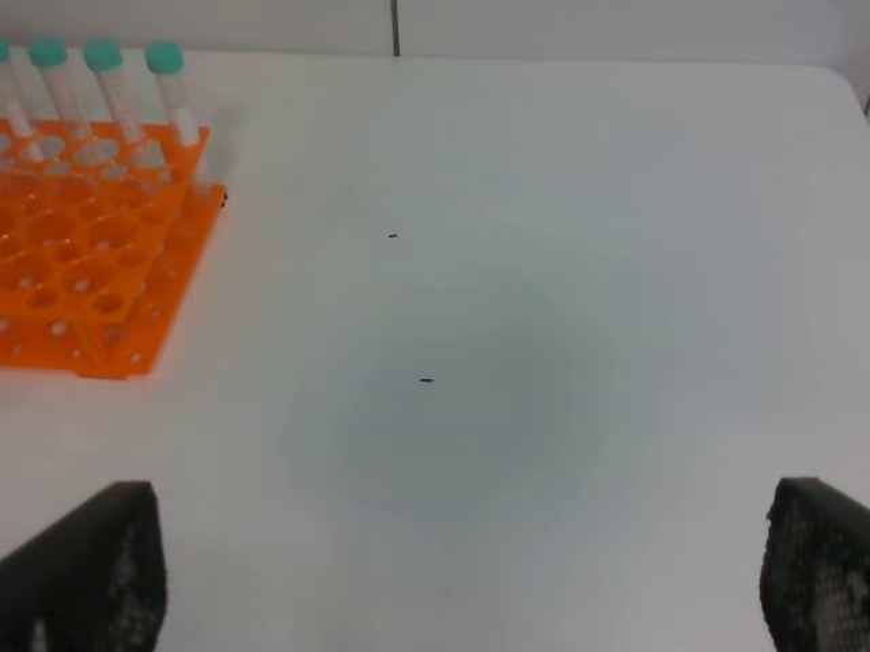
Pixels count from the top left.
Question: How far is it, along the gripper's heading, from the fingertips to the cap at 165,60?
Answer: I'd say 40.1 centimetres.

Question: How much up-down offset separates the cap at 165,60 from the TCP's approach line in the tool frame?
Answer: Target offset 3.6 centimetres up.

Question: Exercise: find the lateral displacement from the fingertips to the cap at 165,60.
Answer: From here, 15.7 centimetres to the left.

